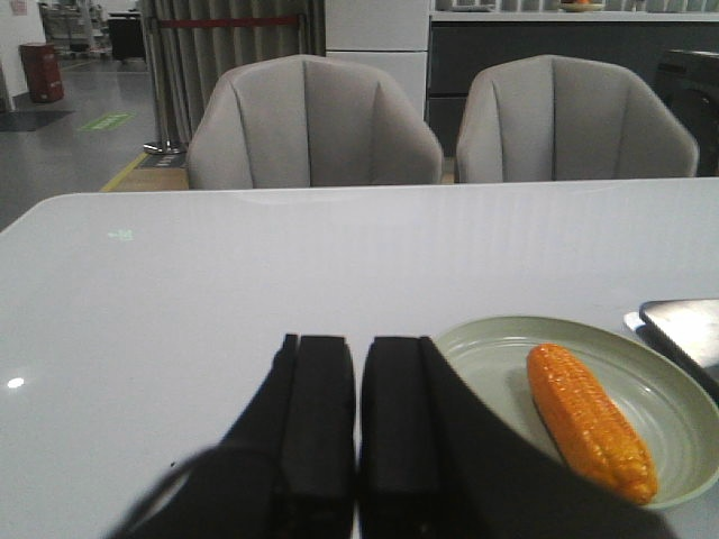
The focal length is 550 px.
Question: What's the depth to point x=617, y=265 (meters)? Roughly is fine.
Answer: 0.62

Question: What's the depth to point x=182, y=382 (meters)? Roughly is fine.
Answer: 0.44

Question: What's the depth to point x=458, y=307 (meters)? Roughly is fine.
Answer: 0.54

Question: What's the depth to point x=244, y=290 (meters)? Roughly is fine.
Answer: 0.57

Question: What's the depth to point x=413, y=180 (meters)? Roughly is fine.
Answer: 1.09

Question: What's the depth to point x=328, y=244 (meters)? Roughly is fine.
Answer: 0.68

